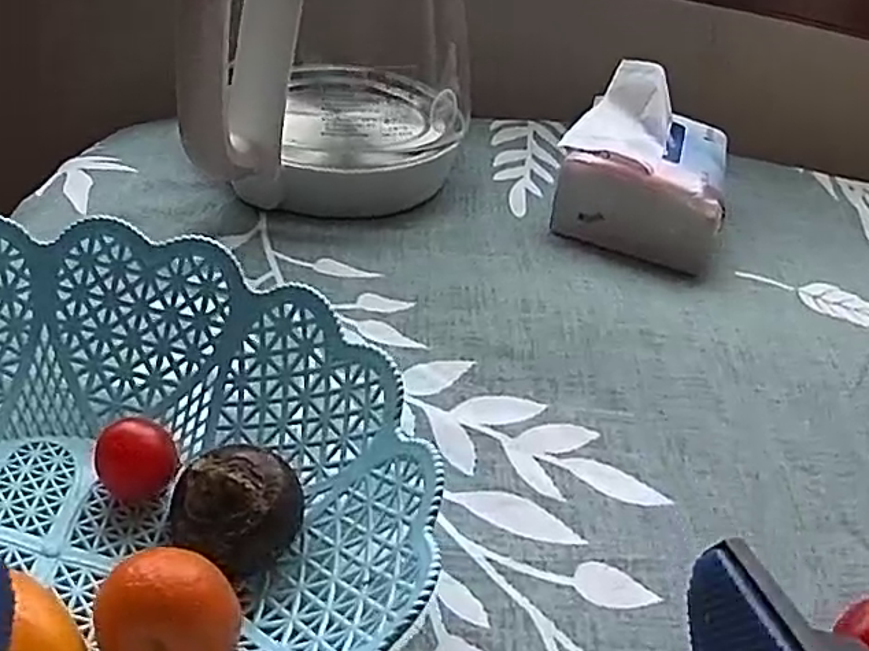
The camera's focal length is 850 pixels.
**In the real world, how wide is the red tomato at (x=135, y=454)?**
2.7cm

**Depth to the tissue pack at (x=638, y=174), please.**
42.9cm

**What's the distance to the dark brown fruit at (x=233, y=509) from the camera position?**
23.8cm

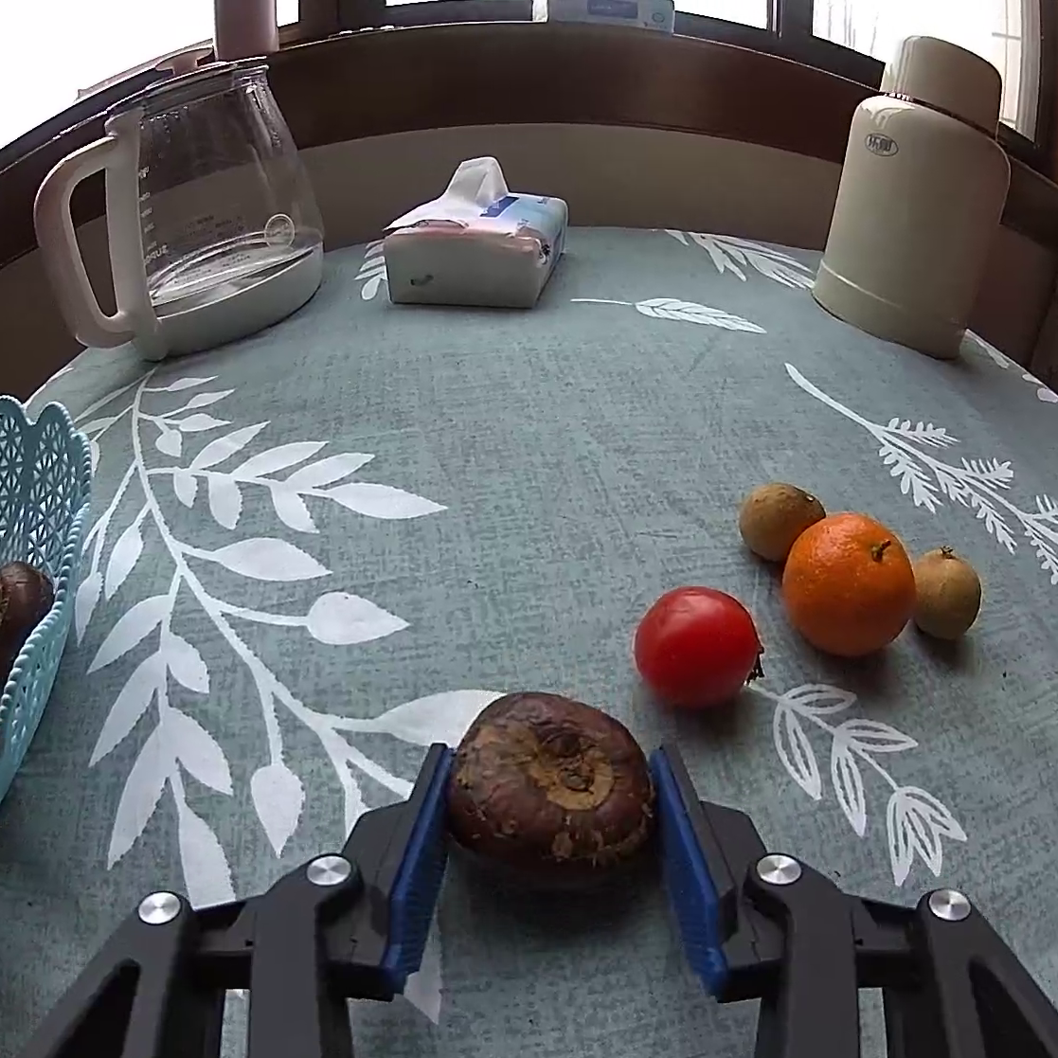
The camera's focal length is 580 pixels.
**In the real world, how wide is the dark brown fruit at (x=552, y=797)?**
3.8cm

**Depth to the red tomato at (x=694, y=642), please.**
12.9cm

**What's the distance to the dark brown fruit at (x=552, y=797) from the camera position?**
10.0cm

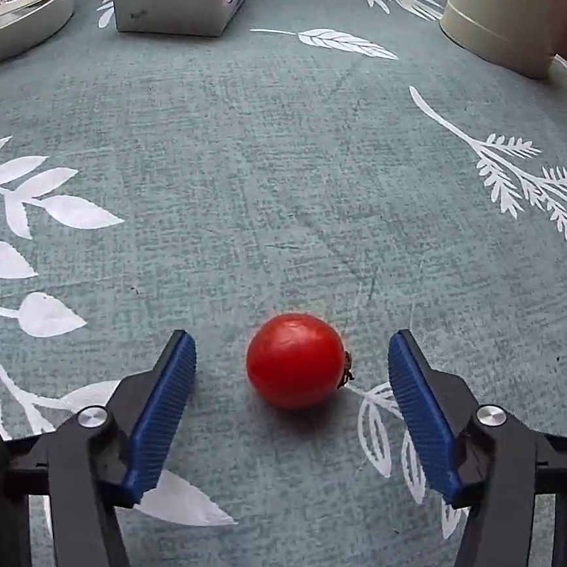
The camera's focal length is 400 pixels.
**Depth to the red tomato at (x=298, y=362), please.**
10.9cm

